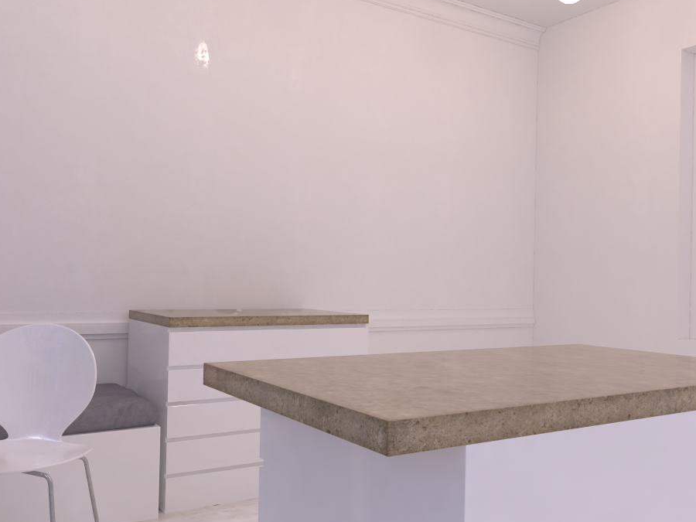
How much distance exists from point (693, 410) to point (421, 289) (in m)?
3.36

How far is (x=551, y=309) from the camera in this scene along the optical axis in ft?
16.4

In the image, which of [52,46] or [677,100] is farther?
[677,100]

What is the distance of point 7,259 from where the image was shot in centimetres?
325

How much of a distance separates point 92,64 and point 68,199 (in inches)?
27.4

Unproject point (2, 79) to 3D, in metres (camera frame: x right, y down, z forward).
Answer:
(-1.62, -0.85, 3.25)

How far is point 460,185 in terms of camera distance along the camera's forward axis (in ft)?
15.7

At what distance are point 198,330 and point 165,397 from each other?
0.32 meters

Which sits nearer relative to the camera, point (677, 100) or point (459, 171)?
point (677, 100)

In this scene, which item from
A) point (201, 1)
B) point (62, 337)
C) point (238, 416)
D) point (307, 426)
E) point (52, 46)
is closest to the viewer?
point (307, 426)

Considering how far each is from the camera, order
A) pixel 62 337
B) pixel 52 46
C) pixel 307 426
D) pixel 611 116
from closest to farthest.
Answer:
pixel 307 426 < pixel 62 337 < pixel 52 46 < pixel 611 116

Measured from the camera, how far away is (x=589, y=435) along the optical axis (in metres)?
1.07

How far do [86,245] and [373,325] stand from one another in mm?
1793

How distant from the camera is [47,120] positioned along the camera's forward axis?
3.36 meters

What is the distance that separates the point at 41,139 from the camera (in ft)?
11.0

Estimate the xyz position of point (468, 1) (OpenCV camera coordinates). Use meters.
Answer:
(0.82, -1.77, 4.69)

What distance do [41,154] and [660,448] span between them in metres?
3.08

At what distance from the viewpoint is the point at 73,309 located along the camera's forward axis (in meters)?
3.41

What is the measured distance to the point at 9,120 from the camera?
3.27 metres

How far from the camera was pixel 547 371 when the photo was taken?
1.38m

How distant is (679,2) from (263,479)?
4.11 meters

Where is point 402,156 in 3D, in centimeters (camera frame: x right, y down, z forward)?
(36, -68, 450)

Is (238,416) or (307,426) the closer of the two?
(307,426)
